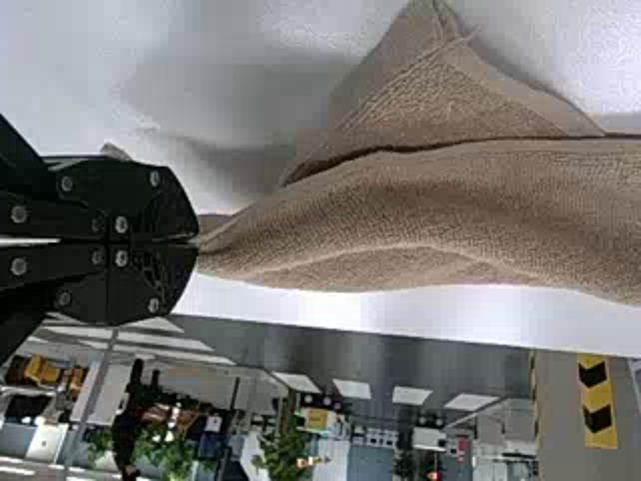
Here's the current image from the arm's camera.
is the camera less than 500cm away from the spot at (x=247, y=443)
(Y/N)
N
